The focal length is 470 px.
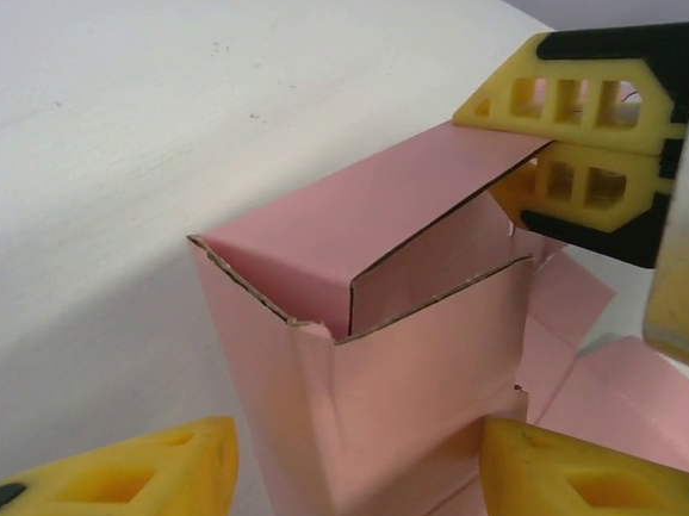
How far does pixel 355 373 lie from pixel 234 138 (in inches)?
7.94

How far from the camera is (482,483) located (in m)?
0.091

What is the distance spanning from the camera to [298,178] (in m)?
0.238

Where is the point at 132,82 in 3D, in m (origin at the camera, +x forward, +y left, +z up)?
(0.251, 0.113, 0.094)

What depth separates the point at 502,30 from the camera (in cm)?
43.1

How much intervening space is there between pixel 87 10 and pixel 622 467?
341 mm

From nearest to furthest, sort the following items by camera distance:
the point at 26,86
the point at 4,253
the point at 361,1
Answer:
the point at 4,253, the point at 26,86, the point at 361,1

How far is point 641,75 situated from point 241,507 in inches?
6.00

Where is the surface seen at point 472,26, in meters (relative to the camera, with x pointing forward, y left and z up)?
(0.419, -0.115, 0.207)

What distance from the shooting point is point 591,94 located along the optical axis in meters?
0.098

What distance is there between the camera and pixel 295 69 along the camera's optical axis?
0.984ft

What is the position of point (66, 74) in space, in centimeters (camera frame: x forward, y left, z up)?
(24.2, 14.4, 9.5)

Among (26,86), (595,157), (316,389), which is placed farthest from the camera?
(26,86)

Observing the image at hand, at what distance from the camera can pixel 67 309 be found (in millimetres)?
166

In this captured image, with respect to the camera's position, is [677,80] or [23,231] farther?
[23,231]

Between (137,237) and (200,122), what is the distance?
8.3cm

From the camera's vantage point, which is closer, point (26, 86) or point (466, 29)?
point (26, 86)

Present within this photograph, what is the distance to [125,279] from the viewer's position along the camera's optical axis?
179mm

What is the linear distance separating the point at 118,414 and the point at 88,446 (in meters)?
0.012

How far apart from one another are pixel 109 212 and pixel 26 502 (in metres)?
0.156

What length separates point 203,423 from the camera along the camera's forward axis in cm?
8.5

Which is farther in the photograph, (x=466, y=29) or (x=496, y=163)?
(x=466, y=29)

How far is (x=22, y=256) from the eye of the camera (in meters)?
0.174
